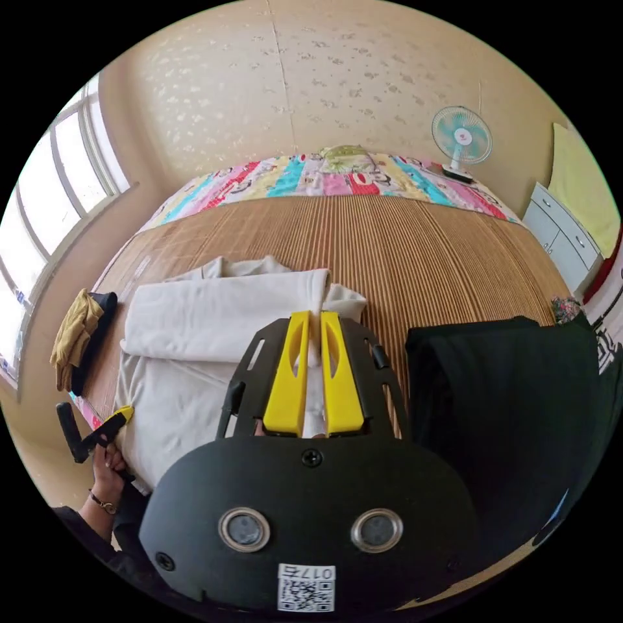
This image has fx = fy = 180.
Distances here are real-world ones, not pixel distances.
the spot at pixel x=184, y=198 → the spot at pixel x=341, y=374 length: 123.4 centimeters
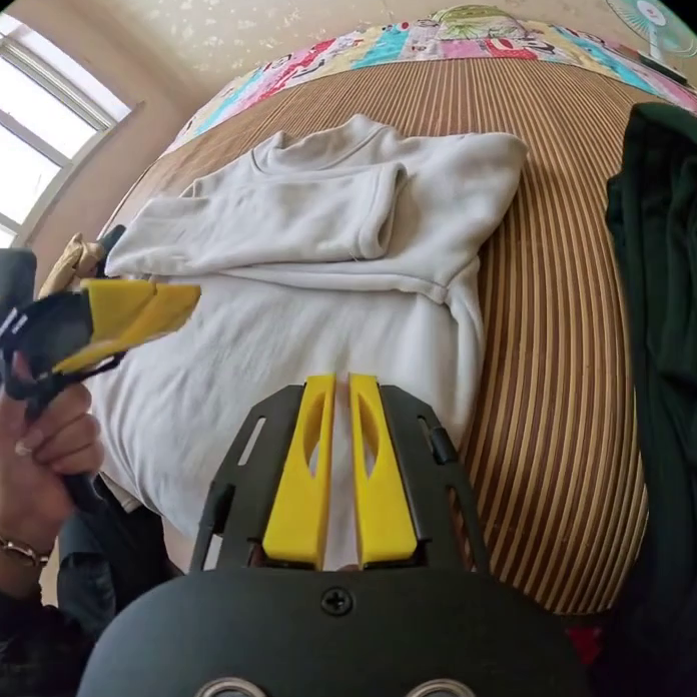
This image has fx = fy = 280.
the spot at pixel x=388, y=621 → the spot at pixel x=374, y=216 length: 20.1 centimeters
